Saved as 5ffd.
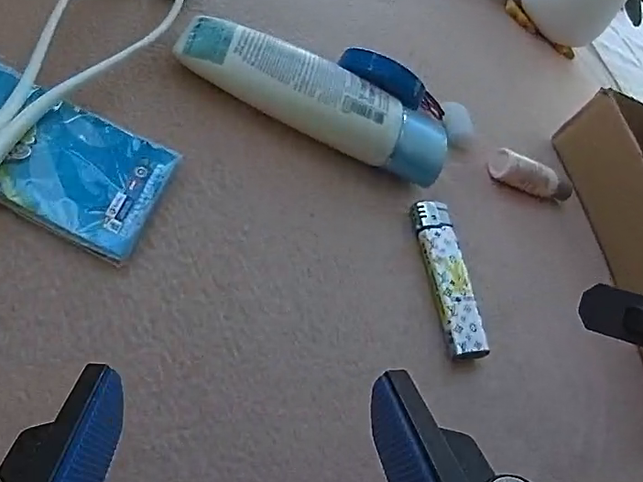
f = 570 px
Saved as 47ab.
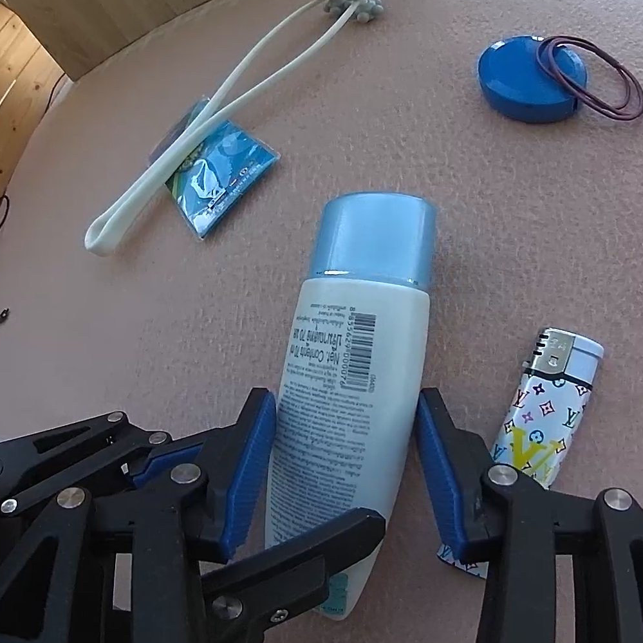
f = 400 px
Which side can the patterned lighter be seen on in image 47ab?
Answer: right
